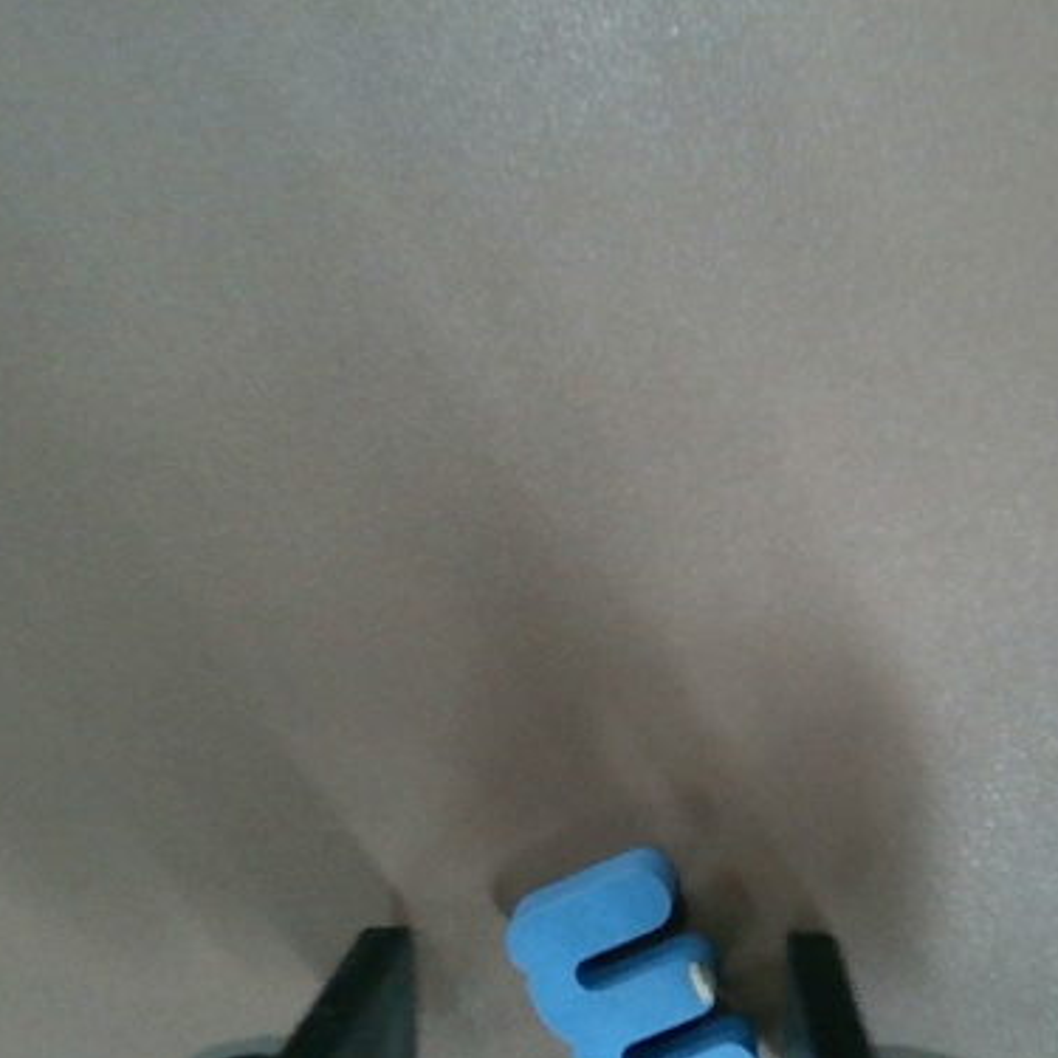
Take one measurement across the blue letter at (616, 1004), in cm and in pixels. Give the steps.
Physical span ≈ 2.5 cm
Edge pixels: (553, 1035), (716, 956)
Span in pixels = √((716 − 553)² + (1035 − 956)²) = 181 px
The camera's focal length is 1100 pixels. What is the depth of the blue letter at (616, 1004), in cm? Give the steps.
Distance from the camera = focal length × physical span / span in pixels = 1100 × 2.5 / 181 = 15.2 cm
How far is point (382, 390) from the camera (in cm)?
14.2
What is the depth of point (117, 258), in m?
0.141
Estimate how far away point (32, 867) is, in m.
0.157
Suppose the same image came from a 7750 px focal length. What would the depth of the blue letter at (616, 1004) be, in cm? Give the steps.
Distance from the camera = focal length × physical span / span in pixels = 7750 × 2.5 / 181 = 107.0 cm
